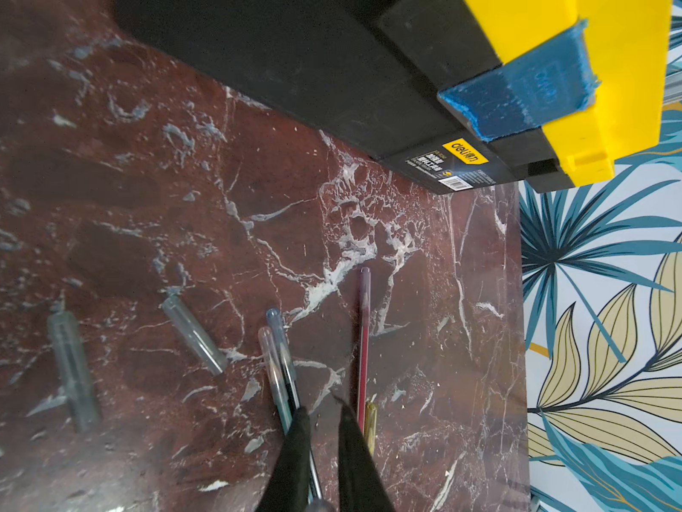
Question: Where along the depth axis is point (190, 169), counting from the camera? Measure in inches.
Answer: About 6.2 in from the camera.

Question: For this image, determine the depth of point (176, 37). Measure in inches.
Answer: 5.3 in from the camera.

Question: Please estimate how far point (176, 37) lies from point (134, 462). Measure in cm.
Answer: That's roughly 19.3 cm.

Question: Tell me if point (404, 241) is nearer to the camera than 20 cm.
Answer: No.

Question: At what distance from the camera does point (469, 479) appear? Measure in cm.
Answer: Approximately 39.6 cm.

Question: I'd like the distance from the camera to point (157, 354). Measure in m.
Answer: The camera is 0.141 m from point (157, 354).

